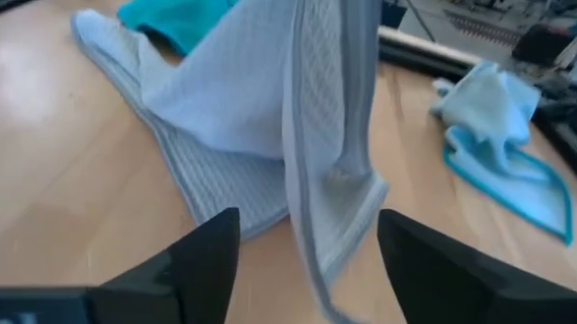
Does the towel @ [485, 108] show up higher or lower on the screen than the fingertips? Higher
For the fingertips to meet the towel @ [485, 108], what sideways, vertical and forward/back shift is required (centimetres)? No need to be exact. Right: 23 centimetres, then up: 0 centimetres, then forward: 27 centimetres
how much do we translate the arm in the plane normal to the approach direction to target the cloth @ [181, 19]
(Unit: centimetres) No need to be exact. Left: 12 centimetres, then up: 10 centimetres
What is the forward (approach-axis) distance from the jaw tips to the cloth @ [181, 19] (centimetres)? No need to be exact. Approx. 31 centimetres
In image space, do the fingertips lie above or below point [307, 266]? Above
